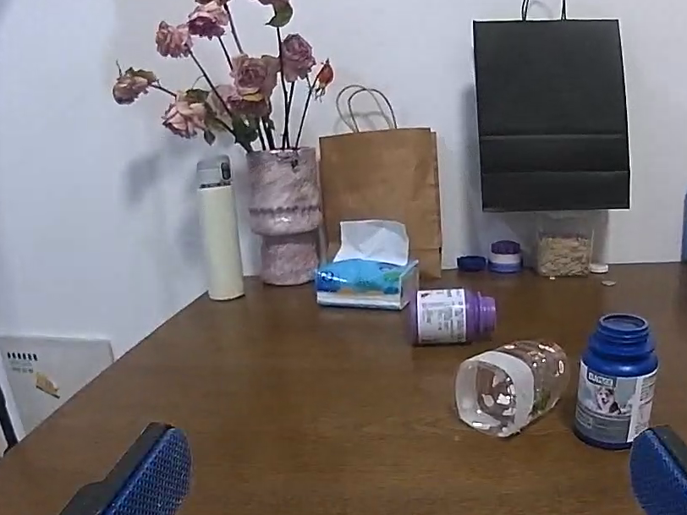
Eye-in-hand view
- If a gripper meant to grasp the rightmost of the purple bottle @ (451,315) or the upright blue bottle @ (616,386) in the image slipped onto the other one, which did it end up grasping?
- The purple bottle.
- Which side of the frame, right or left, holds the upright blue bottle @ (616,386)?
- Right.
